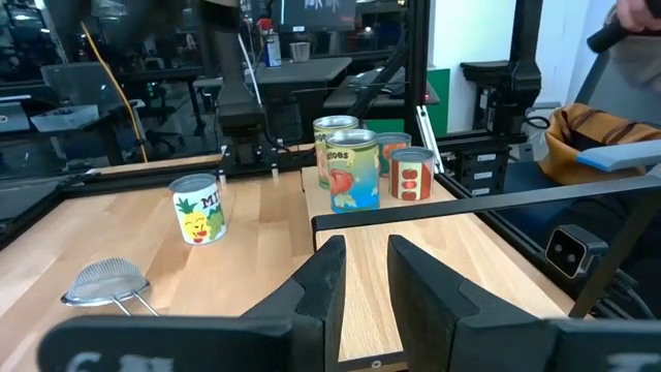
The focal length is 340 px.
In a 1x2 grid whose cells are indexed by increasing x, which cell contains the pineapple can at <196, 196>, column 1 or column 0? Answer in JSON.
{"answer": "column 0"}
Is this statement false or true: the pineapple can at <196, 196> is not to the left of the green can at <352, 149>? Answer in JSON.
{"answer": "false"}
